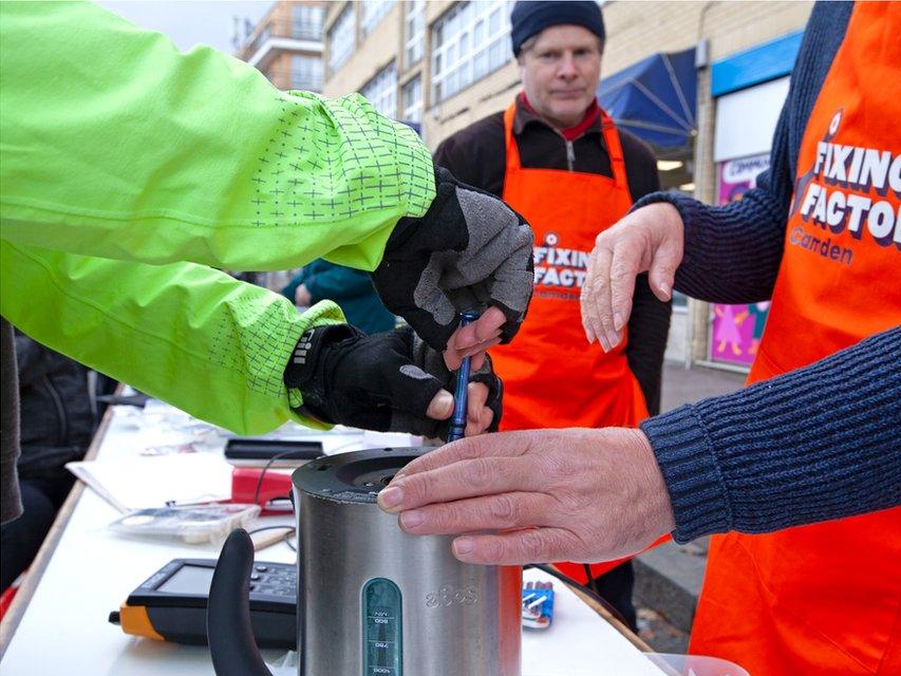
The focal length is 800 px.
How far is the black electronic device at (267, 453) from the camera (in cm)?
173.4
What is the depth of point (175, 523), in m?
1.301
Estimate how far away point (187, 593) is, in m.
0.906
